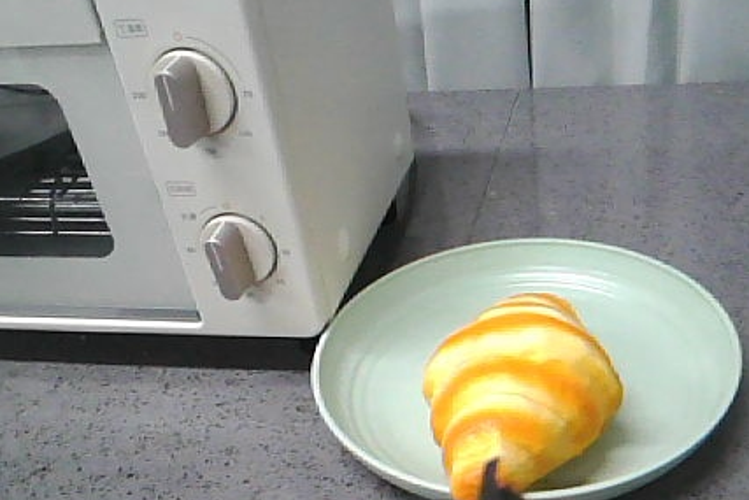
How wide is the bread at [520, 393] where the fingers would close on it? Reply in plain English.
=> The bread at [520, 393] is approximately 0.079 meters in width.
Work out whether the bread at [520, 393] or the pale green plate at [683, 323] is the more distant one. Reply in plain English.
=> Given the bread at [520, 393] and the pale green plate at [683, 323], the farther one from the lens is the pale green plate.
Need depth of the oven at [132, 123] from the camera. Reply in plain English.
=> The camera's distance to the oven at [132, 123] comes out to 0.371 meters.
